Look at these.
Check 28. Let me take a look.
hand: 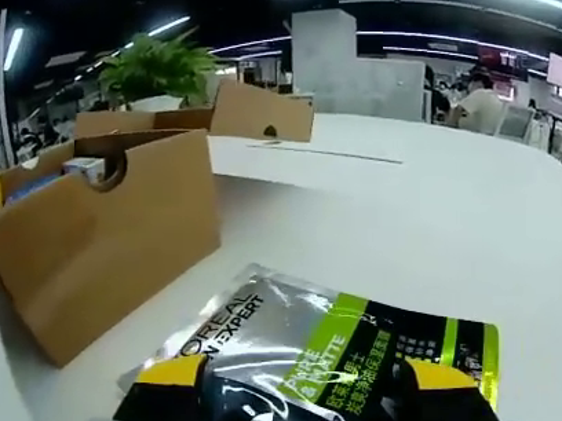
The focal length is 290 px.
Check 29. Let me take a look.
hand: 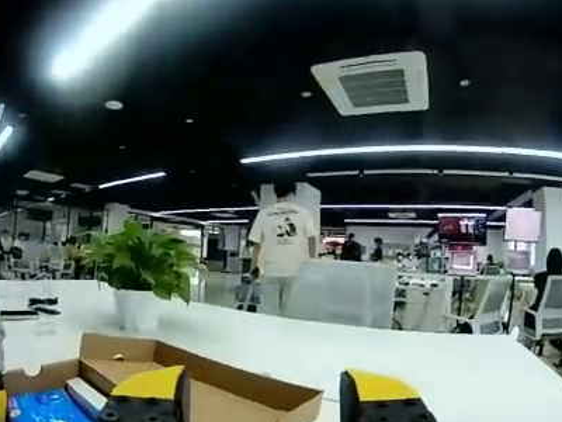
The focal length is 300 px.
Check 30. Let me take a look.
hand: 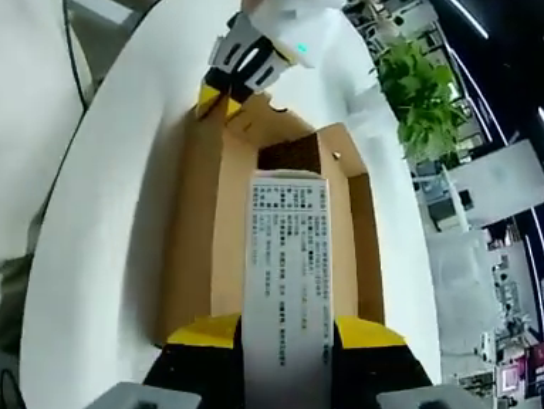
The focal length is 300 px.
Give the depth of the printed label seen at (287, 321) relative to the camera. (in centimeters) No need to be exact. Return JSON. {"result_cm": 9}
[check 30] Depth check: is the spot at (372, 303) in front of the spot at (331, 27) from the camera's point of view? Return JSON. {"result": false}
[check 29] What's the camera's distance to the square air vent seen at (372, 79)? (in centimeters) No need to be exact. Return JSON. {"result_cm": 231}
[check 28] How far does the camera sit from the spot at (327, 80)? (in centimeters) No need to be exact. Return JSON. {"result_cm": 113}
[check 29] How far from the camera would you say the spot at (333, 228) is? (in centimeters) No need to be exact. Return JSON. {"result_cm": 535}
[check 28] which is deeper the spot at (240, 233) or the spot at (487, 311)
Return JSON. {"result": "spot at (240, 233)"}
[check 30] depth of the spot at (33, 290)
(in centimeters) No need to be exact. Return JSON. {"result_cm": 18}
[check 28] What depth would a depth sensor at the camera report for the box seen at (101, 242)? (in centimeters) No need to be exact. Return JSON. {"result_cm": 13}
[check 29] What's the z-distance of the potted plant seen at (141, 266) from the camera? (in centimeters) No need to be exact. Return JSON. {"result_cm": 75}
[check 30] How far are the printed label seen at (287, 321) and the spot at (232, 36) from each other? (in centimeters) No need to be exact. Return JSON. {"result_cm": 27}
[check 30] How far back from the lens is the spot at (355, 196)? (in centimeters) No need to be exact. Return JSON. {"result_cm": 51}
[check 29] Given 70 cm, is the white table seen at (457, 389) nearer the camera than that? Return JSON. {"result": true}
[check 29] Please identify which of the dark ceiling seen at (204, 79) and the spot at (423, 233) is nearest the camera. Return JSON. {"result": "dark ceiling seen at (204, 79)"}
